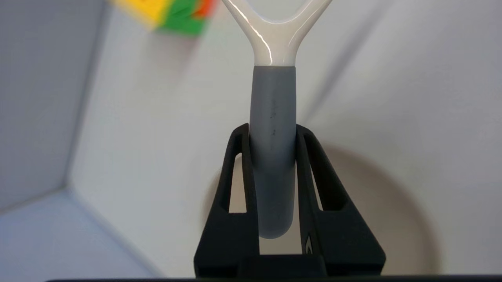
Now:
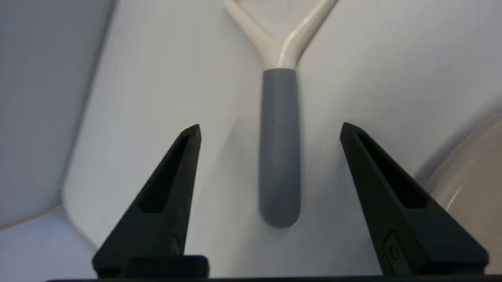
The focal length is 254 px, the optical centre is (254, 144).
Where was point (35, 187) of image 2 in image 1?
[51, 179]
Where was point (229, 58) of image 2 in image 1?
[150, 120]
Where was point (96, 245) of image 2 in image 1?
[89, 212]
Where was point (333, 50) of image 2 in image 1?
[193, 124]
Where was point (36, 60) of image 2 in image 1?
[49, 117]
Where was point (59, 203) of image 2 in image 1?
[64, 186]
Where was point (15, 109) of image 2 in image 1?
[39, 141]
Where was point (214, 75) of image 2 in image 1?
[144, 127]
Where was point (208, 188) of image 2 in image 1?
[145, 183]
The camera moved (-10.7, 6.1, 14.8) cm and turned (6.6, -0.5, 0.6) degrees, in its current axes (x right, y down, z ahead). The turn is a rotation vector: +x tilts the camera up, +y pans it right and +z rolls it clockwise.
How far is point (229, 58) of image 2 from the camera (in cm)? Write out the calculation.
In image 1: (150, 120)
Lens distortion: small
Without the rotation = (150, 120) rotated by (-6.6, 0.5, -0.6) degrees = (153, 150)
Parallax in y = 150 - 58 = 92 px
Pixels from centre = 150 - 144 = 6 px
Depth = (focal length · move down - pixels from centre · move ahead) / parallax = (254 · 6.1 - 6 · 14.8) / 92 = (1549.4 - 88.8) / 92 = 1460.6 / 92 = 15.9 cm
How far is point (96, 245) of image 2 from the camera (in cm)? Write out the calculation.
In image 1: (89, 212)
Lens distortion: small
Without the rotation = (89, 212) rotated by (-6.6, 0.5, -0.6) degrees = (87, 246)
Parallax in x = 87 - 96 = -9 px, too small to triangulate
Estimated depth ≈ 23.0 cm
